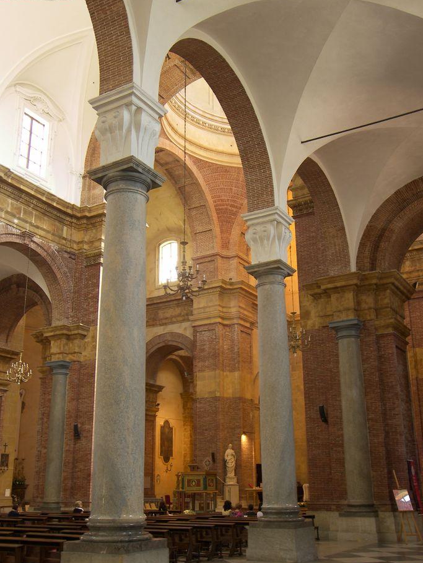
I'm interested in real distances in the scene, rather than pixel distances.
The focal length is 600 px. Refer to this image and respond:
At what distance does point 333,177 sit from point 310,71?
3.63 metres

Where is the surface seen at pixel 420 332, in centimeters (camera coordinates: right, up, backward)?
(634, -155, -1828)

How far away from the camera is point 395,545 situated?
11.3 m

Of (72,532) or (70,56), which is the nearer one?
(72,532)

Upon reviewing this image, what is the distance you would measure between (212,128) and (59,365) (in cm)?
1142

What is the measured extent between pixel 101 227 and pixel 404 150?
8870 millimetres

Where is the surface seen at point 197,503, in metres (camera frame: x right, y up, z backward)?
(-0.47, -7.31, -19.70)

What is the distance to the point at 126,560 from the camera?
5537mm

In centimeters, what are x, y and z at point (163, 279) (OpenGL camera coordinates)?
(-205, 6, -2560)

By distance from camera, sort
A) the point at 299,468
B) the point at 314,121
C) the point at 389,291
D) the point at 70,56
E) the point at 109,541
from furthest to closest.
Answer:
the point at 299,468 → the point at 70,56 → the point at 389,291 → the point at 314,121 → the point at 109,541

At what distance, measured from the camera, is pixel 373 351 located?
1339 centimetres

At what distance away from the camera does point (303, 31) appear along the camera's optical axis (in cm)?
979

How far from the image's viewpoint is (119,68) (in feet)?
24.0

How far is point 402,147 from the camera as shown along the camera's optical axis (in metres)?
13.0

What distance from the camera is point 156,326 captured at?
2494 centimetres

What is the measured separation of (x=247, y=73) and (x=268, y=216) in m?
2.49

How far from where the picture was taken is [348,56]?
10345 mm

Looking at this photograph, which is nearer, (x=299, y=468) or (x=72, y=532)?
(x=72, y=532)

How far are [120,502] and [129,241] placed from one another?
2735mm

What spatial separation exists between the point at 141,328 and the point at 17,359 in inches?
644

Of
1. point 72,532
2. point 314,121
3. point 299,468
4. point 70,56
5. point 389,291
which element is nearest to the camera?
point 72,532

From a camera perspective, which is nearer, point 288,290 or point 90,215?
point 90,215

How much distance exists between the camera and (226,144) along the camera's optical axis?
77.5 feet
